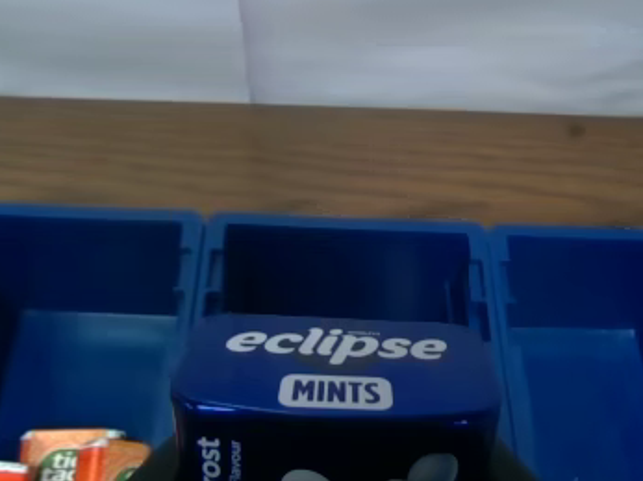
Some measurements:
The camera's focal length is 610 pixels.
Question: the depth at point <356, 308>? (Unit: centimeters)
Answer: 25.5 cm

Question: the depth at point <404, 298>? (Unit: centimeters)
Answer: 24.9 cm

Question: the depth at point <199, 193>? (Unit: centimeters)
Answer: 31.6 cm

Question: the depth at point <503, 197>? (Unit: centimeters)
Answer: 32.1 cm

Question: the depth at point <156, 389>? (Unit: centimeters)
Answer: 25.8 cm

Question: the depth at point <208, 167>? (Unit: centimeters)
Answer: 32.4 cm

